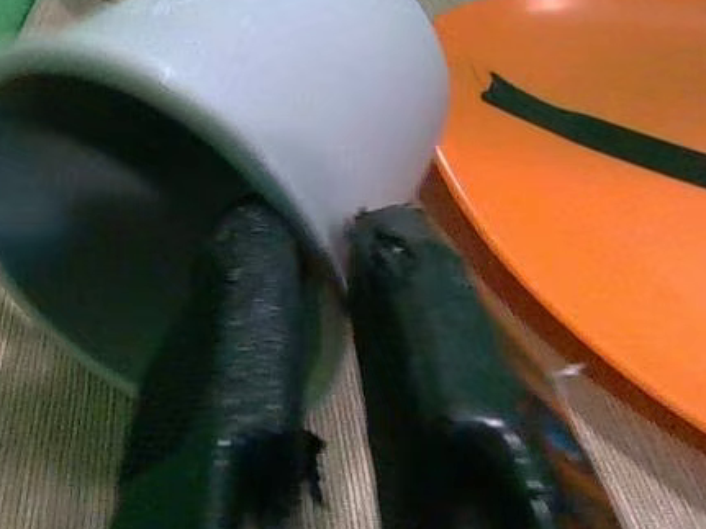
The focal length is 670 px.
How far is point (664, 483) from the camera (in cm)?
14.8
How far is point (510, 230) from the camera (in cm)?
18.9
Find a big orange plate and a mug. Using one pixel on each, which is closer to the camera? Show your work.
Big orange plate: at (662, 269), depth ≈ 18.8 cm
Mug: at (272, 72), depth ≈ 9.8 cm
Compare the depths: 9.8 < 18.8
Closer: mug
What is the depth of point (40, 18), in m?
0.253
